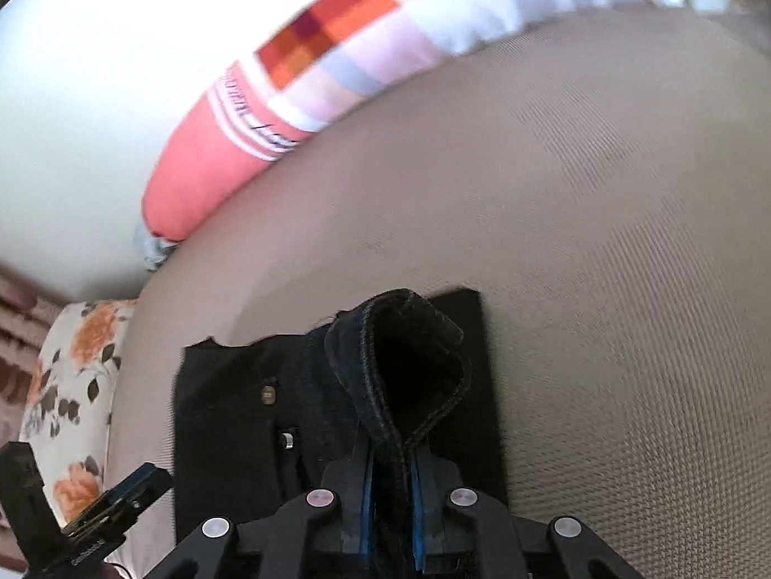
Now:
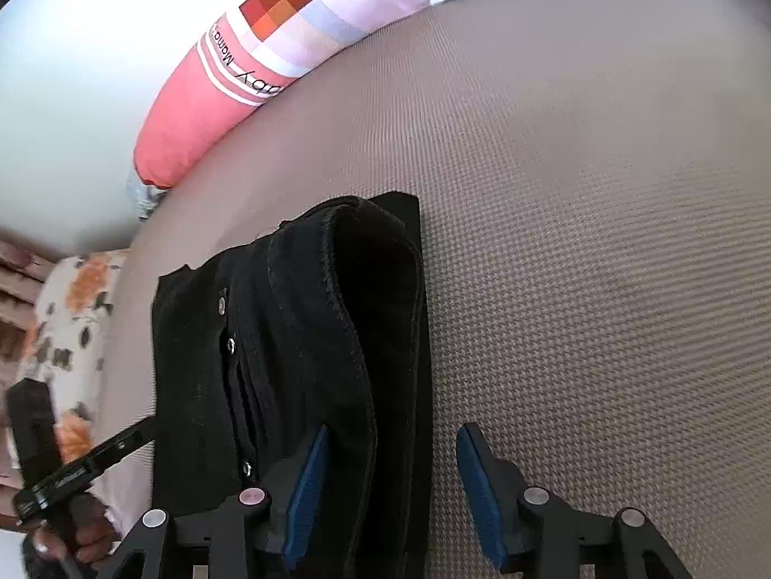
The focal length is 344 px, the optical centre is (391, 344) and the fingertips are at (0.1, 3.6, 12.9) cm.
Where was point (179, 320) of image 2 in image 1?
[207, 397]
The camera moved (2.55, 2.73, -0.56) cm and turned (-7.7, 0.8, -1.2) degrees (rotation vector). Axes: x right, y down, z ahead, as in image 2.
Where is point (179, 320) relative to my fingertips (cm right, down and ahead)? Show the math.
In image 1: (207, 397)
Lens distortion: too large to triangulate
Depth by eye ≈ 21.4 cm
Right of the camera ≈ -15.3 cm
Down from the camera ≈ -1.7 cm
Offset = (right, down, depth) - fingertips = (-15.3, -1.7, 21.4) - (0.1, 3.6, 12.9) = (-15.4, -5.3, 8.5) cm
Between the fingers? no
